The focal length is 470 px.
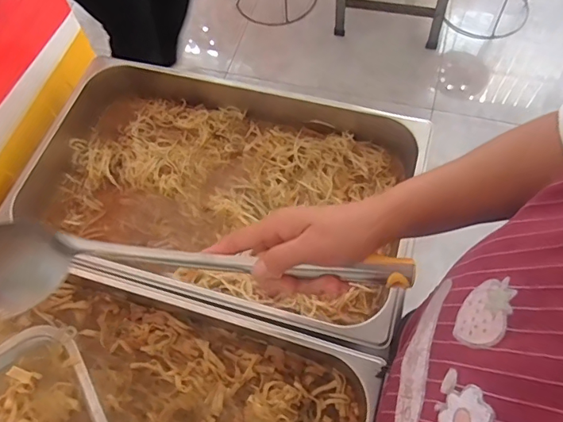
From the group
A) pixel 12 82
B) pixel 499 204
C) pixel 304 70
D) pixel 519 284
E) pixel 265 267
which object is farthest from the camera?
pixel 304 70

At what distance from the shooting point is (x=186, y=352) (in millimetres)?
563

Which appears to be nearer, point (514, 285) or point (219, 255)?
point (514, 285)

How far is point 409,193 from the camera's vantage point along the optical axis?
1.235 feet

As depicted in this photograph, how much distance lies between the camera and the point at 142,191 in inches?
27.38

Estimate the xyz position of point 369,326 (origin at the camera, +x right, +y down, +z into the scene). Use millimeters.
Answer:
(98, 128, 524)

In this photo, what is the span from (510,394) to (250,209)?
46.9 cm

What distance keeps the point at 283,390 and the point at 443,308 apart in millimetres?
290

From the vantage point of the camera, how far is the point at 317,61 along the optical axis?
187.6 centimetres

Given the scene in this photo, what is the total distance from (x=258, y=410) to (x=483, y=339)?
1.077 ft

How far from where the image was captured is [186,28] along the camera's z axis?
2.01 meters

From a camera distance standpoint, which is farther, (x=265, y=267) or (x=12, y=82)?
(x=12, y=82)

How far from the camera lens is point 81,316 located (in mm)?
607

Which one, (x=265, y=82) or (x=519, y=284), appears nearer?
(x=519, y=284)

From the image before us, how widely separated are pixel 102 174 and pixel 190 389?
13.80 inches

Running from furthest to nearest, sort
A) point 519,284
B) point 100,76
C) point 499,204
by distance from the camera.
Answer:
point 100,76 → point 499,204 → point 519,284

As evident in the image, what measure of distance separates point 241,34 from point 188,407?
165.2 centimetres

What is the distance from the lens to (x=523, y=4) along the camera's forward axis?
1857 mm

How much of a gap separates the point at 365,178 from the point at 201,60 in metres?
1.49

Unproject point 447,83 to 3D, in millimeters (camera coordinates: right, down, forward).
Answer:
(740, -568, 2101)

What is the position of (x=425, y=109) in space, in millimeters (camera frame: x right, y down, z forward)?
(528, -375, 1731)

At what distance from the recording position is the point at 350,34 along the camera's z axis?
1839 mm

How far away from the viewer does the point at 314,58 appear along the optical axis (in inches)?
73.57
